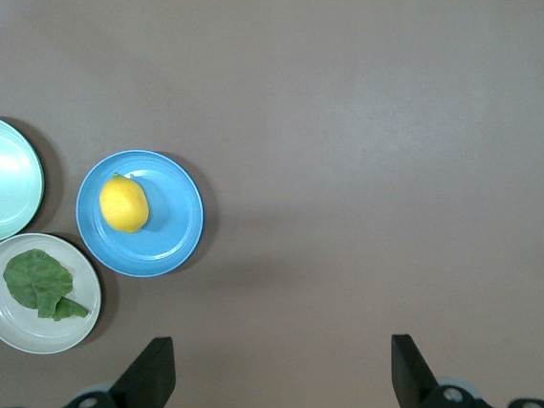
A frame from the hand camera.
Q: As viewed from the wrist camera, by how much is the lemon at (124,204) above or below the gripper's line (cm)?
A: 1.9 cm up
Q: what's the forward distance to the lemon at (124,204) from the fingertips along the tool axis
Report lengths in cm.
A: 37.2 cm
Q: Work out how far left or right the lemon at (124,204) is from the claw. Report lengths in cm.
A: 24.9 cm to the left
